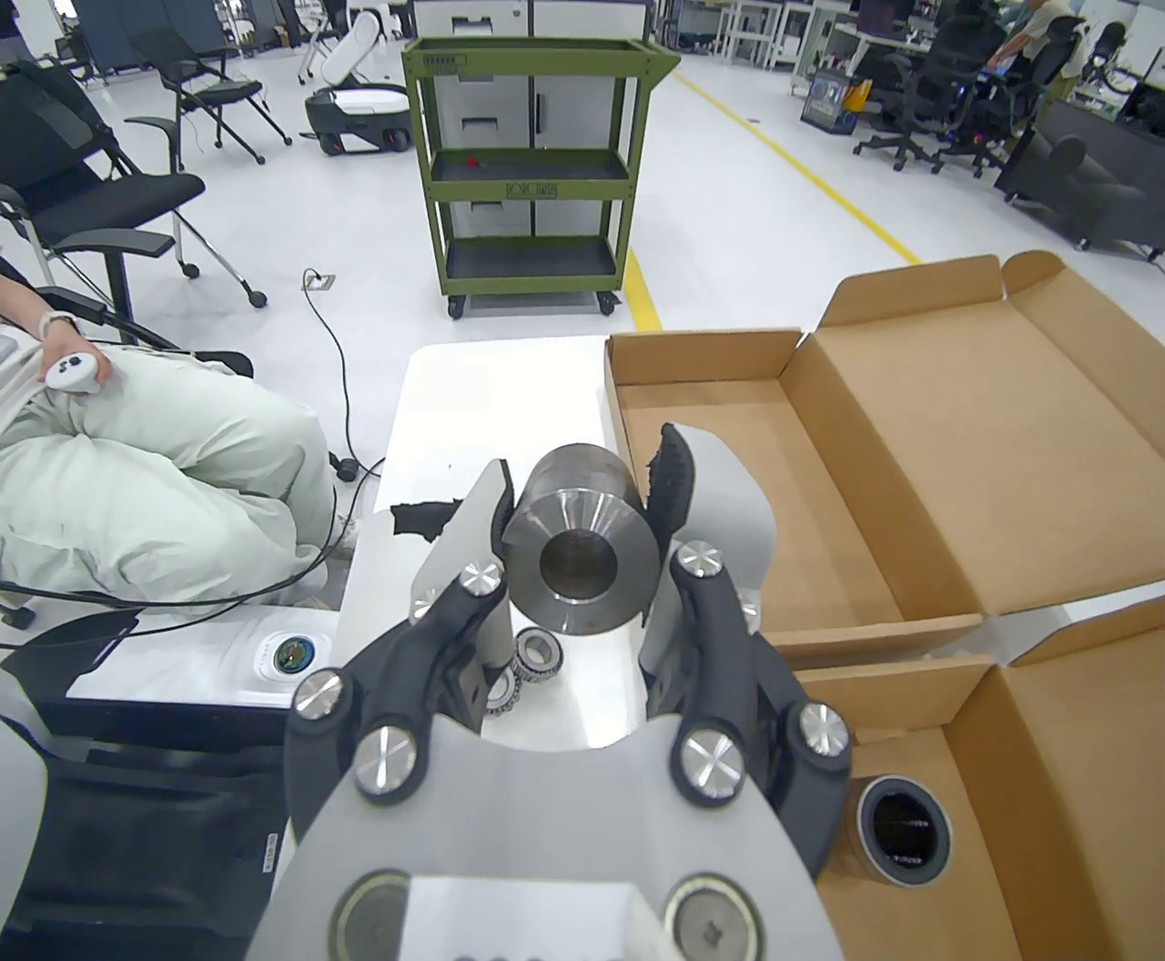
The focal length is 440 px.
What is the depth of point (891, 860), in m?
0.19
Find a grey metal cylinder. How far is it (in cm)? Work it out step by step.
Location: (580, 541)
Opposite edges: (505, 551), (650, 529)
Size in pixels = sqrt((650 - 505)**2 + (551 - 529)**2) = 147 px
True size ~ 3.5 cm
Distance = focal length * true size / size in pixels = 440 * 3.5 / 147 = 10.5 cm
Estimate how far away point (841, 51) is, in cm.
273.3
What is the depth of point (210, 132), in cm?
305.5
